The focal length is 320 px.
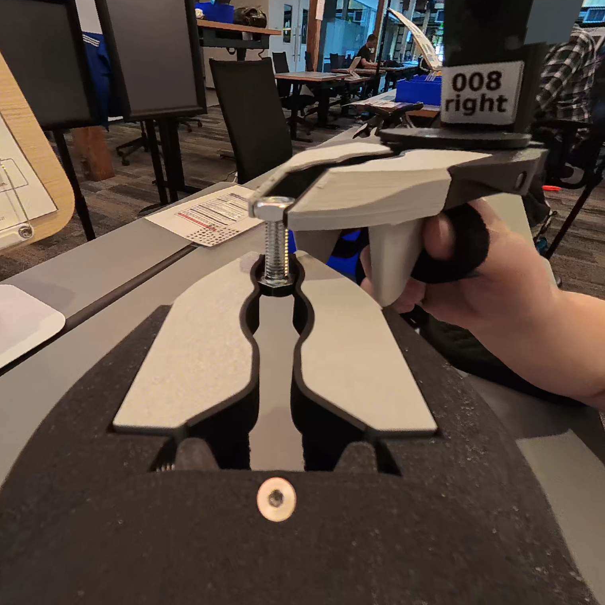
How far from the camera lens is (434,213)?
0.370 feet

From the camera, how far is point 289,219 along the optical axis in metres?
0.10

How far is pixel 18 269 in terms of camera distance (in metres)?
1.60

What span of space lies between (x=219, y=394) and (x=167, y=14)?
1011mm

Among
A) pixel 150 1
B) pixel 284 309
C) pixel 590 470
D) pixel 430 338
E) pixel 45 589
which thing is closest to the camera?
pixel 45 589

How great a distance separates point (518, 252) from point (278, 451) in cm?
24.8

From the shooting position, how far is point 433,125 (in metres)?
1.52

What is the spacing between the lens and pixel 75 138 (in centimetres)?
242.2

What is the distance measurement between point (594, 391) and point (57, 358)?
0.53 meters

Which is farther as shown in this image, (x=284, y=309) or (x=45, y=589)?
(x=284, y=309)

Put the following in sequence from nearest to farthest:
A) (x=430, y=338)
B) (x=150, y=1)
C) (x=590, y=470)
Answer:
(x=590, y=470), (x=430, y=338), (x=150, y=1)

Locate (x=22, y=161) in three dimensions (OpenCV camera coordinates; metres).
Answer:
(-0.293, -0.148, 0.301)

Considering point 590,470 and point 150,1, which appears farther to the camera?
point 150,1

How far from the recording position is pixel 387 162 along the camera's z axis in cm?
11.5

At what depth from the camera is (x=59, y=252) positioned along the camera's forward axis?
1759 mm

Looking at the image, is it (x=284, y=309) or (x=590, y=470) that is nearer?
(x=590, y=470)

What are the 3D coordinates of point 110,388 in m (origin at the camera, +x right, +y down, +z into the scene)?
(-0.042, 0.018, 0.069)

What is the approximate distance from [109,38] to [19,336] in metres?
0.69

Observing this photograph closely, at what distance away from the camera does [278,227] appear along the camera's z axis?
103 mm

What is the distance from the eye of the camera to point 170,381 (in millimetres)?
72

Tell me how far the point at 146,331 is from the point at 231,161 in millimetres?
3746

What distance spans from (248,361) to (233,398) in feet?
0.04

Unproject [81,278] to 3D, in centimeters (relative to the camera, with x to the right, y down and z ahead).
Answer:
(-34.0, -3.8, 46.5)
